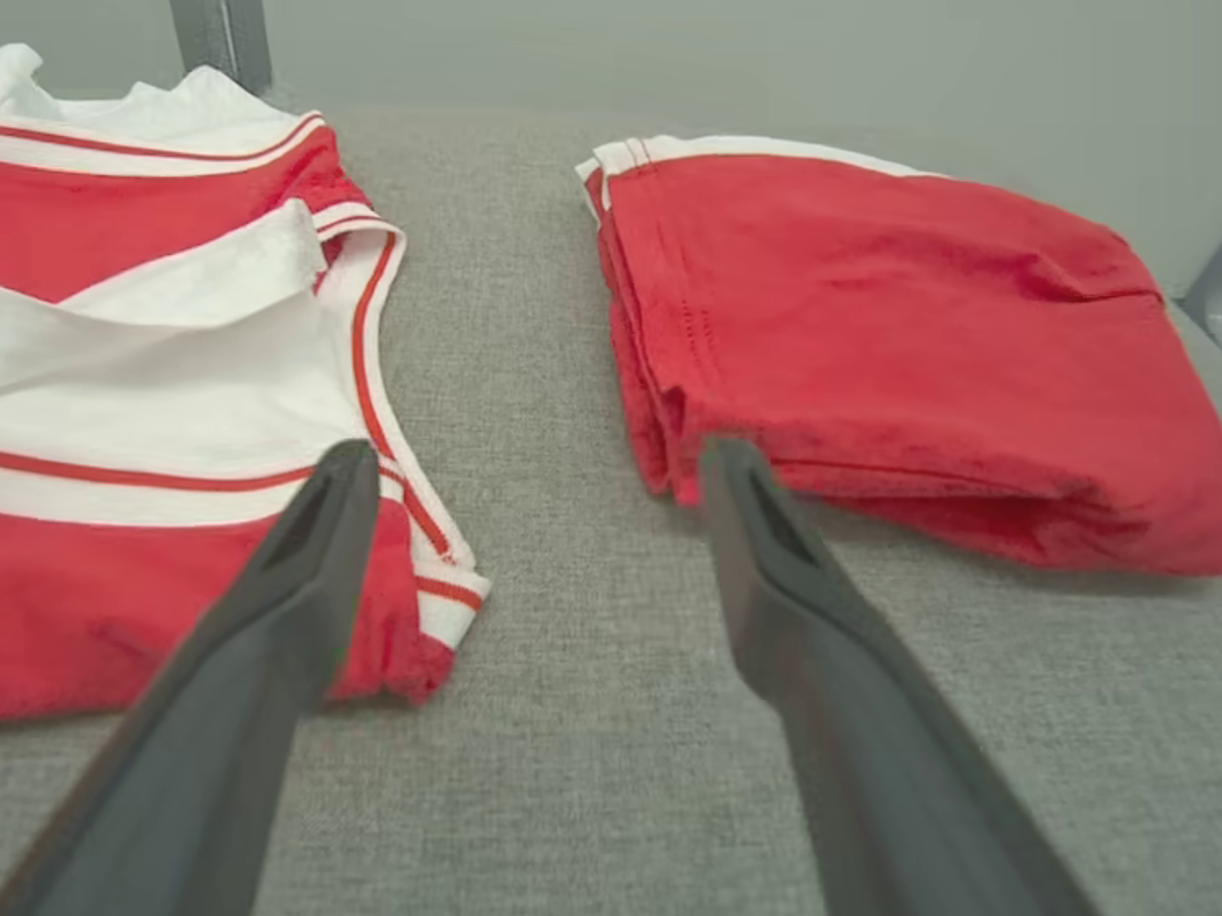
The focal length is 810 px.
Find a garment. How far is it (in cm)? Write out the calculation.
Position in the image: (882, 319)
Edge pixels: (614, 300), (1212, 406)
Apparent size = √((1212 - 614)² + (406 - 300)²) = 607 px
Physical size ≈ 16.1 cm
Distance = focal length × physical size / apparent size = 810 × 16.1 / 607 = 21.5 cm
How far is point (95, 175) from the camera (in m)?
0.287
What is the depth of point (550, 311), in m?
0.260
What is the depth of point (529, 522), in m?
0.201
